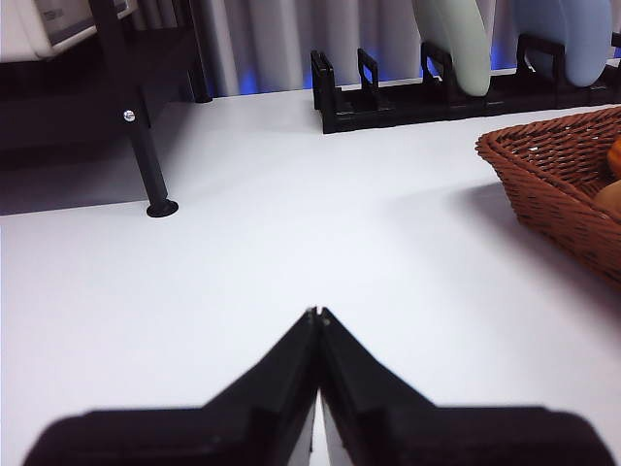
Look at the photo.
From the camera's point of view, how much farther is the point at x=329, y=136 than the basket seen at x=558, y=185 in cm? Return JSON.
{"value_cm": 28.3}

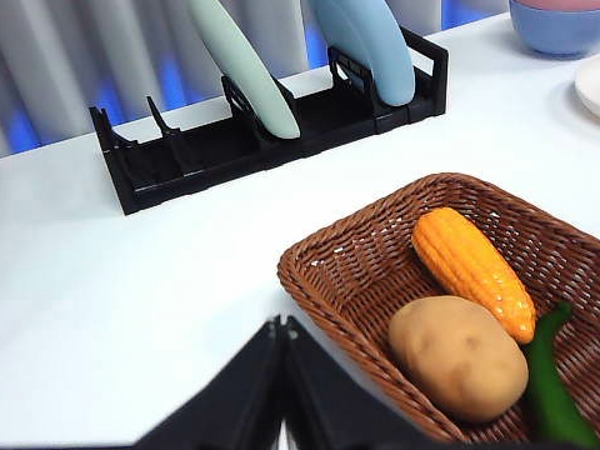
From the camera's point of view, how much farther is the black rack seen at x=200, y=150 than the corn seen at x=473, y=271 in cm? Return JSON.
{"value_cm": 26.0}

